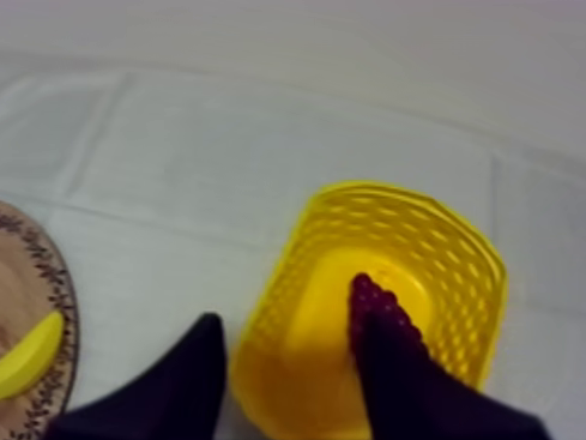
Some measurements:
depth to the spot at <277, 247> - 44 cm.
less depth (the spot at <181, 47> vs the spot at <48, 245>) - The spot at <48, 245>.
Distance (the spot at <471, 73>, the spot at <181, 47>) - 33 cm.
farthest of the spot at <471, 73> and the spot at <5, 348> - The spot at <471, 73>.
